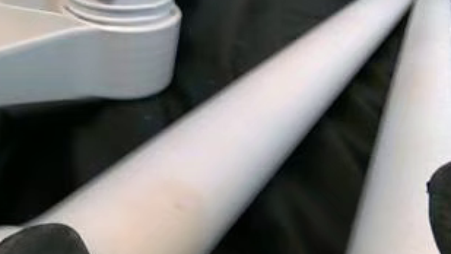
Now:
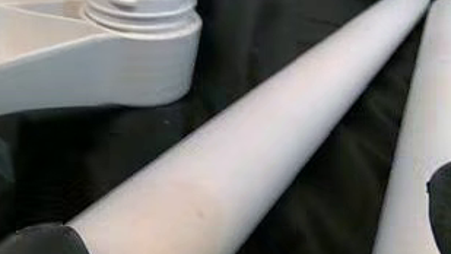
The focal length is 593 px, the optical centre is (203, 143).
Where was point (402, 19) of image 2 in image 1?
[387, 12]
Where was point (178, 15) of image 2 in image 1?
[158, 7]
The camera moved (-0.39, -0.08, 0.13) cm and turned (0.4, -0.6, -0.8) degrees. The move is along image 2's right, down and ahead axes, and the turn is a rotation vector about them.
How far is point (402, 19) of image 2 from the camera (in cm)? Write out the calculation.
Same point in image 1: (387, 12)
Lens distortion: small
With the camera's turn undone = (387, 12) rotated by (-0.4, 0.6, 0.8) degrees = (395, 19)
Disparity in x = 395 − 402 = -7 px, too small to triangulate
Depth ≈ 29.5 cm
